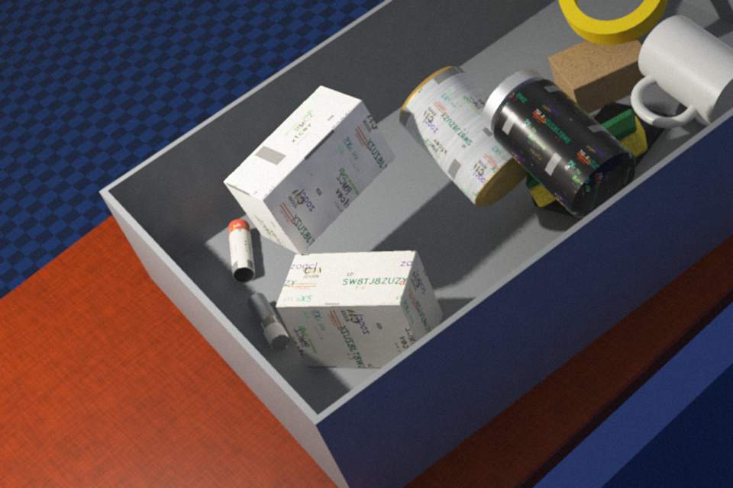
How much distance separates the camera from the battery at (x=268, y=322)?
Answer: Approx. 4.2 ft
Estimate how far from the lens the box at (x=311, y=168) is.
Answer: Approx. 4.0 ft
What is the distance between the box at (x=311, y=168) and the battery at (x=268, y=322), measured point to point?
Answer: Approx. 0.5 ft
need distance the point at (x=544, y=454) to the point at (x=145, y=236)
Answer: Approx. 1.3 ft
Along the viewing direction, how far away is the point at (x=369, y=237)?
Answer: Approx. 4.4 ft
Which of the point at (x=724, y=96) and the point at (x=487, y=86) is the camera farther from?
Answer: The point at (x=487, y=86)
